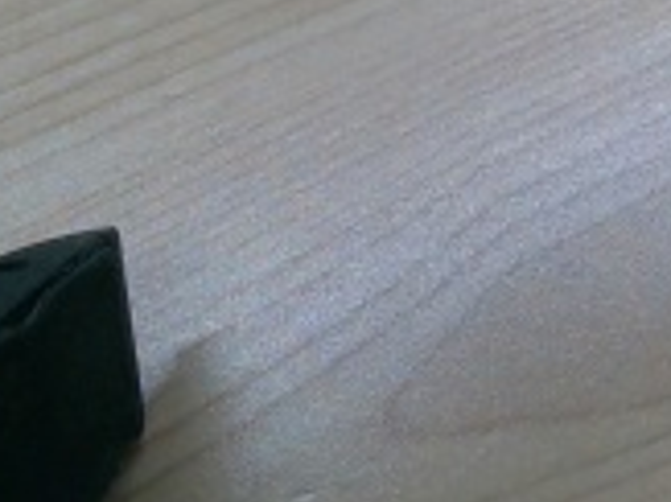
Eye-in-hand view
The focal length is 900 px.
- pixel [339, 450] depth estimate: 108 millimeters.
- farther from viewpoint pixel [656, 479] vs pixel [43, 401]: Pixel [656, 479].
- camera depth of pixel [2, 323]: 75 millimeters.
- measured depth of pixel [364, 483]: 106 millimeters.
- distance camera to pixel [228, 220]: 122 millimeters.
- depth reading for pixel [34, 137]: 129 millimeters.
